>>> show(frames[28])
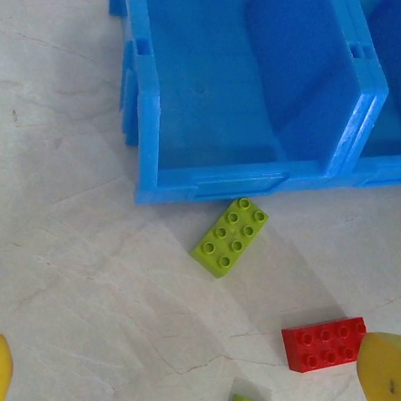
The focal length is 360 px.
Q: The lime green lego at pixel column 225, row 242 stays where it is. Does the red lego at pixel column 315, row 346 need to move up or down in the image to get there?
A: up
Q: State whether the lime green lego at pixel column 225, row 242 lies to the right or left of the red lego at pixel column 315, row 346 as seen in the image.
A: left
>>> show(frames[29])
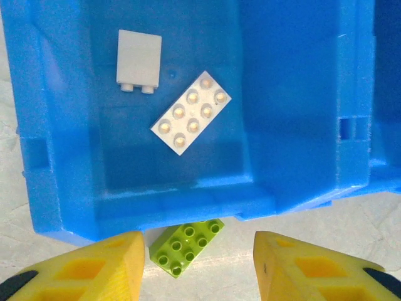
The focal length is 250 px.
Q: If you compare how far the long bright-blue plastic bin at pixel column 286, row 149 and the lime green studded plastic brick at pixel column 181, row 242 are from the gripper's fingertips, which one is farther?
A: lime green studded plastic brick
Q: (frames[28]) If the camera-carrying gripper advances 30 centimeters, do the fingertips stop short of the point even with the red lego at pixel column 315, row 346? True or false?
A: false
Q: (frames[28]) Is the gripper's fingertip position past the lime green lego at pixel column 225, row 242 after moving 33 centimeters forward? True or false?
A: true
